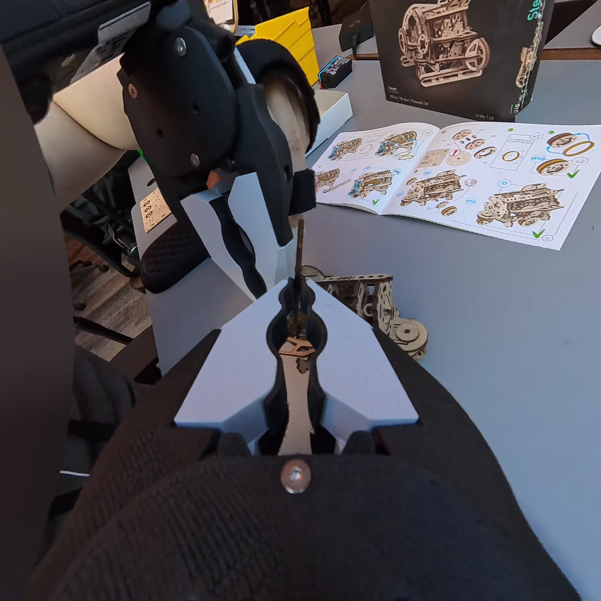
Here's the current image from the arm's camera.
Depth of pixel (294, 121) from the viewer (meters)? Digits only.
0.14
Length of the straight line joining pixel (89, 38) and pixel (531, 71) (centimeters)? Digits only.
35
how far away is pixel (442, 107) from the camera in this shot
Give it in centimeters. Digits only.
32
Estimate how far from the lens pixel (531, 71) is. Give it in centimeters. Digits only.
24
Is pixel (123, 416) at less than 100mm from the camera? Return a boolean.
False
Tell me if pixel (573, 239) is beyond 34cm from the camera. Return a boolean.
False
